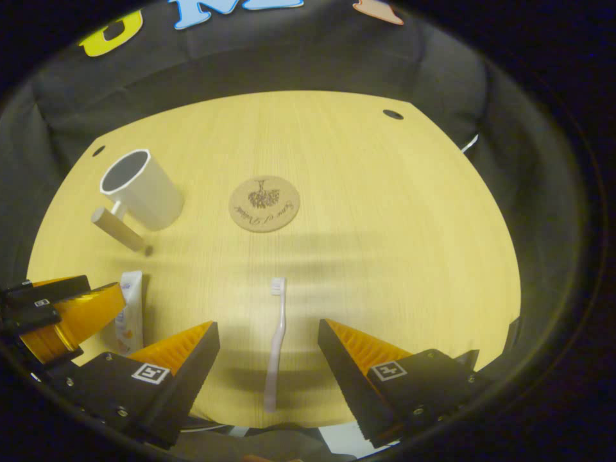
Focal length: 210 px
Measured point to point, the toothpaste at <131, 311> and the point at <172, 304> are five centimetres apart.
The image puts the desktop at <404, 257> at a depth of twenty-two centimetres.
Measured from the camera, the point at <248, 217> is twenty-three centimetres away.
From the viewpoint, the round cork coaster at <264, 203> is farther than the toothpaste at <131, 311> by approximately ten centimetres.
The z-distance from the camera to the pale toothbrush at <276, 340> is seventeen centimetres.
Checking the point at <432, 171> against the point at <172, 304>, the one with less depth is the point at <172, 304>.
